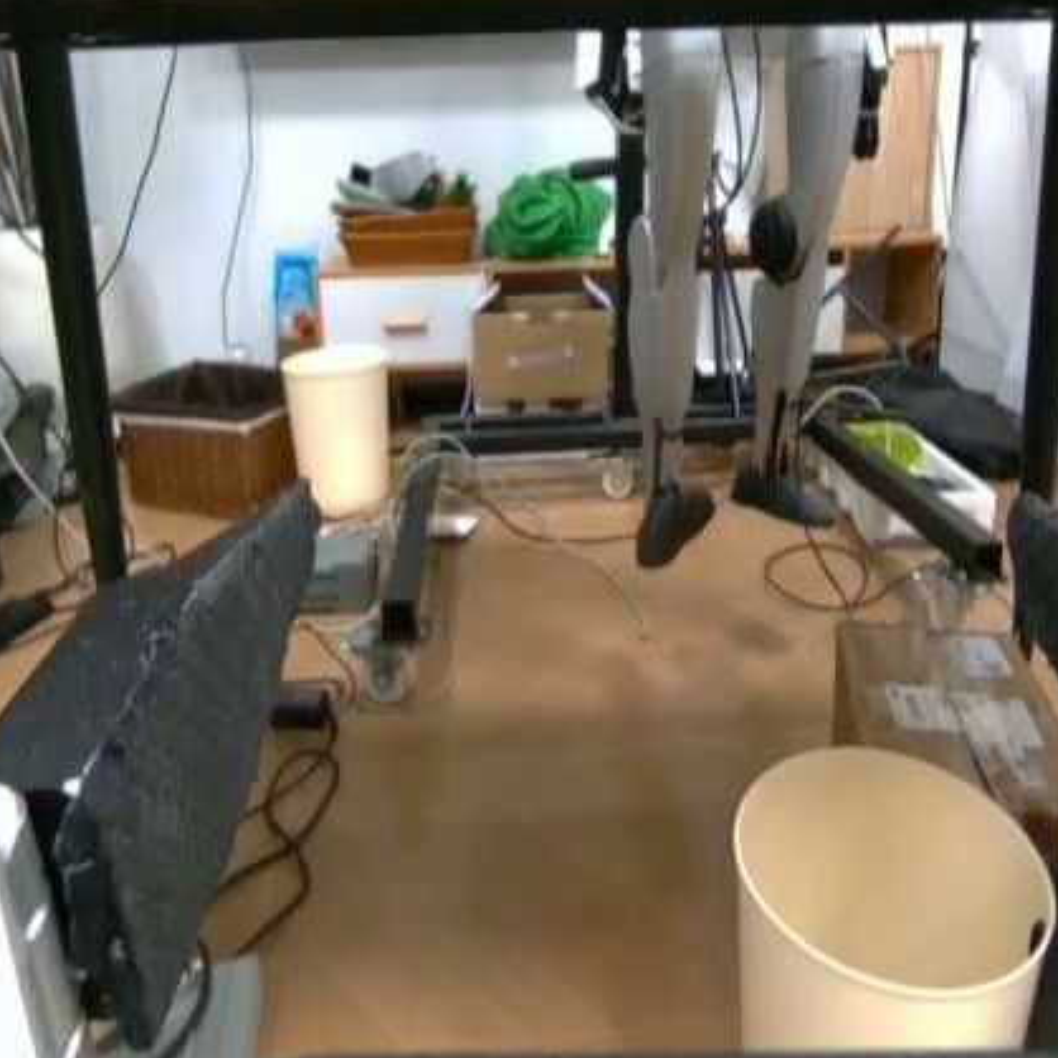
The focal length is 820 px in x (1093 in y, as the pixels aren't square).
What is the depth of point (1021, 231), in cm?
204.9
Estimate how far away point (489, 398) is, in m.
2.183
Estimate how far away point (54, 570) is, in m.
1.737
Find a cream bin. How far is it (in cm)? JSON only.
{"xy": [887, 907], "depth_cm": 73.2}
